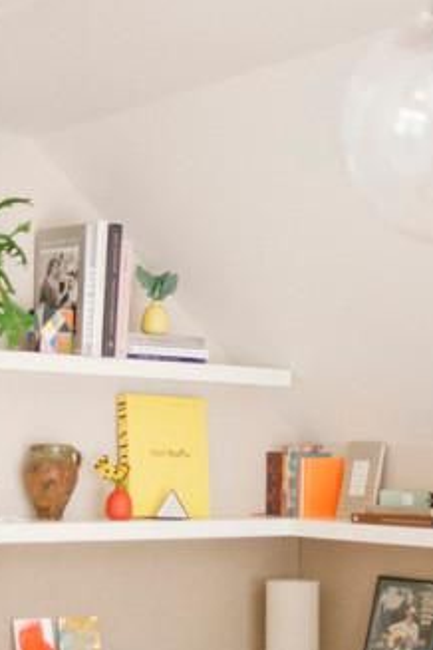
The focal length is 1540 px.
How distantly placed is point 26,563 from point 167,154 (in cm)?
116

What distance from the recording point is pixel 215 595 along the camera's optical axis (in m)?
4.49

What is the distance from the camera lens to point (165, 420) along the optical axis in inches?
172

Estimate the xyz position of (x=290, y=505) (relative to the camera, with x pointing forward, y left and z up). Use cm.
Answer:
(445, -22, -52)

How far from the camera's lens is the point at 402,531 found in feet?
13.2

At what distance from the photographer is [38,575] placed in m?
4.15

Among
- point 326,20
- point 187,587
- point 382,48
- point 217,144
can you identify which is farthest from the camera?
point 187,587

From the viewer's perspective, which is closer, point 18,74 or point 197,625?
point 18,74

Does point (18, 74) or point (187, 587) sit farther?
point (187, 587)

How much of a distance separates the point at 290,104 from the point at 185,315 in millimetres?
1142

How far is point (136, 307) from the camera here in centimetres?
441

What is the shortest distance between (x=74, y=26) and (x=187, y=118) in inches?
26.1

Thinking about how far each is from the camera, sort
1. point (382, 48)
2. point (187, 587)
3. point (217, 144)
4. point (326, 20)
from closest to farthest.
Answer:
point (382, 48), point (326, 20), point (217, 144), point (187, 587)

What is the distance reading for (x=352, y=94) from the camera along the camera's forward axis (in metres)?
1.91

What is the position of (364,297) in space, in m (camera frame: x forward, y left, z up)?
(3.87, -0.37, 0.07)

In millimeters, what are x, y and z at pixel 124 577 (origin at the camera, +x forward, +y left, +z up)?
(4316, 260, -713)

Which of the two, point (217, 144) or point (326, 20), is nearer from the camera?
point (326, 20)

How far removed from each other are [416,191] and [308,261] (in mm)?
2054

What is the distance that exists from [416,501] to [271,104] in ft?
3.79

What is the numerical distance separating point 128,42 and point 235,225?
0.83 m

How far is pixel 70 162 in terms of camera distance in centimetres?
425

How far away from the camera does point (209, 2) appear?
2.97 meters

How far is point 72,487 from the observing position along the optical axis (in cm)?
409
